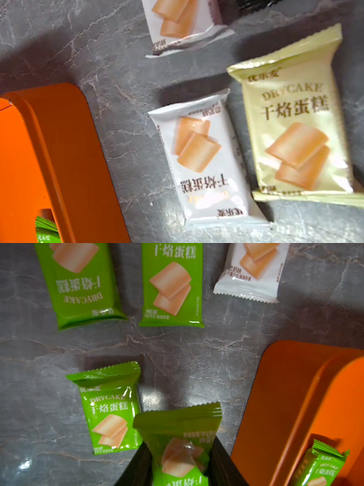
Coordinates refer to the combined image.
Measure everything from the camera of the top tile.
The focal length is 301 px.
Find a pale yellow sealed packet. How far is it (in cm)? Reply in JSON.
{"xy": [299, 117], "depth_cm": 15.3}
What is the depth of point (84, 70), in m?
0.24
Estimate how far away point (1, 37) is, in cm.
27.8
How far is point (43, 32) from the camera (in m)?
0.25
